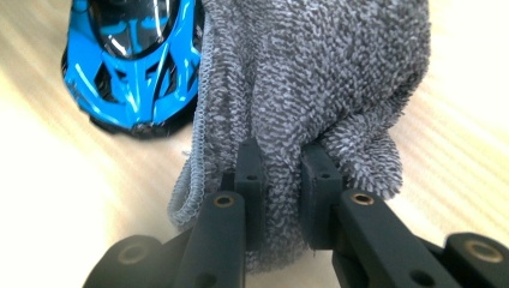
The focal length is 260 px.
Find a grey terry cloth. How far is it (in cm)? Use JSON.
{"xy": [313, 67], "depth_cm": 7.8}
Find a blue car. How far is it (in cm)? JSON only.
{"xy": [131, 57], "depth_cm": 12.2}
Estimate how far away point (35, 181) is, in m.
0.13
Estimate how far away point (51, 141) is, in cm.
13.2
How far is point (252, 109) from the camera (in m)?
0.09
